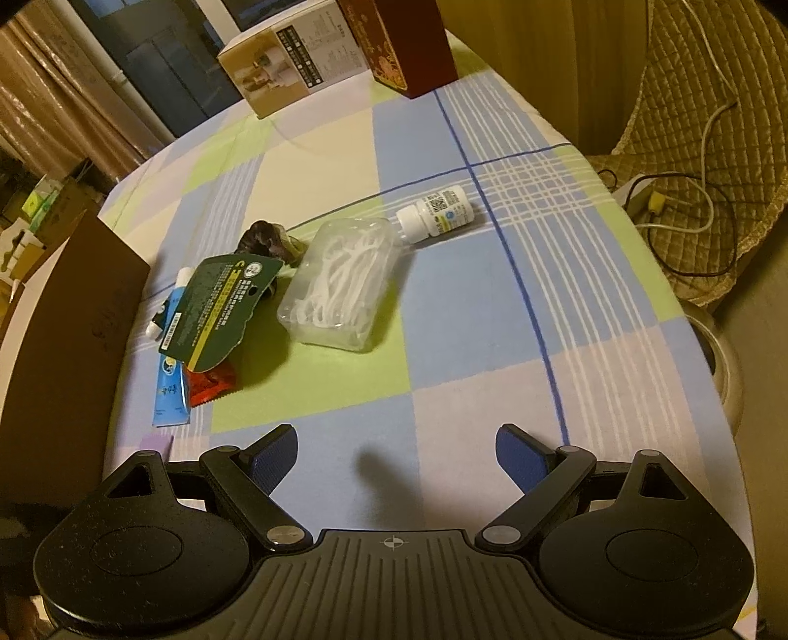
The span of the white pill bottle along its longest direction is 4.6 centimeters.
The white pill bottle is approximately 2.7 centimeters in width.
